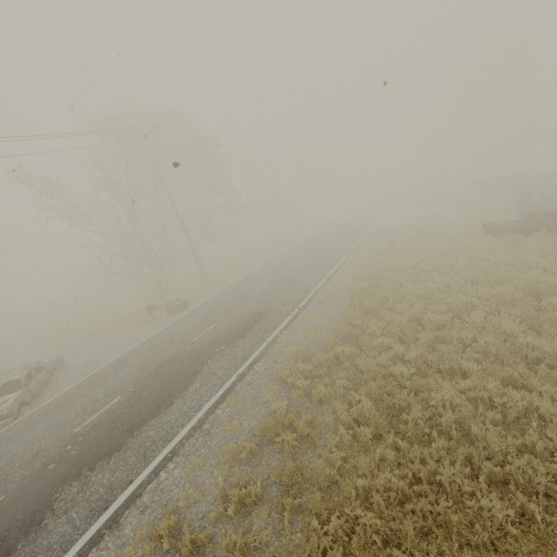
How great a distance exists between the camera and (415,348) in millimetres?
8516

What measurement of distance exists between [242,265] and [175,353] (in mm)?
13938

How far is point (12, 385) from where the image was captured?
11875 millimetres

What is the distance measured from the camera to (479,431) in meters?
5.62

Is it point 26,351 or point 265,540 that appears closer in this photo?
point 265,540

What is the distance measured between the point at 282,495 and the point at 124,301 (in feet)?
70.3

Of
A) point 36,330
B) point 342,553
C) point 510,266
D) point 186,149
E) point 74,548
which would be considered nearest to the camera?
point 342,553

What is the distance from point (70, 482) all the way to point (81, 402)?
152 inches

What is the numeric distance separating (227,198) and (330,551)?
1192 inches

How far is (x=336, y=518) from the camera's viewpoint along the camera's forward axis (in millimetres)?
4750

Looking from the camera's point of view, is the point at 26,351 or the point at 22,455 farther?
the point at 26,351

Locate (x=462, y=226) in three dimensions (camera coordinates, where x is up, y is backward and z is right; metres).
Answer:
(3.59, -19.31, 12.76)

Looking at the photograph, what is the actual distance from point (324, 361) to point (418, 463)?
13.5ft

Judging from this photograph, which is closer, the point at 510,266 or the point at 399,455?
the point at 399,455

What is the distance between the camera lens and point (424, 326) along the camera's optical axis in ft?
32.6

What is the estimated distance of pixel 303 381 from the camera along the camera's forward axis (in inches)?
308

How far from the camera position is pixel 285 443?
20.1 feet

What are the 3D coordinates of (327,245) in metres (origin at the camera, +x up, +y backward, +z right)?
(2.73, -23.33, 4.12)

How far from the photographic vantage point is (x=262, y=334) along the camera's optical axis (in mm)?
11609

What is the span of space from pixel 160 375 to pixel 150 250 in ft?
38.1

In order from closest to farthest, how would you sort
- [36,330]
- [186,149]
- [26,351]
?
[26,351], [36,330], [186,149]
